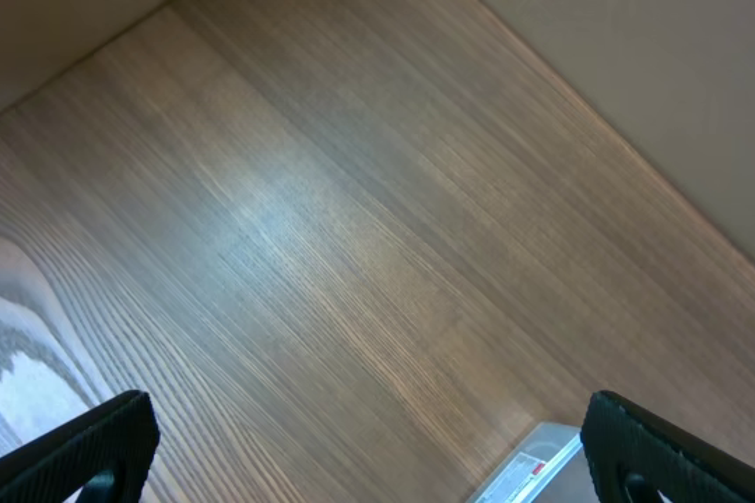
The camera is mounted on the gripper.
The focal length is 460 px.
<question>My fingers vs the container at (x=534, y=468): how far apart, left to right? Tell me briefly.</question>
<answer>Estimate: 12.9 cm to the right.</answer>
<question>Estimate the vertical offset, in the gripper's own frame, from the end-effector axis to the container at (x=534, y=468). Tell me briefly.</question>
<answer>About 24.3 cm down.</answer>
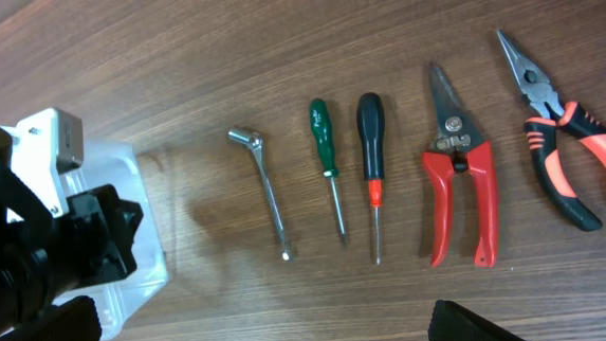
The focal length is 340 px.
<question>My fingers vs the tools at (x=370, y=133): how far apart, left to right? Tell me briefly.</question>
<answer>Estimate: 8.9 cm to the right.</answer>
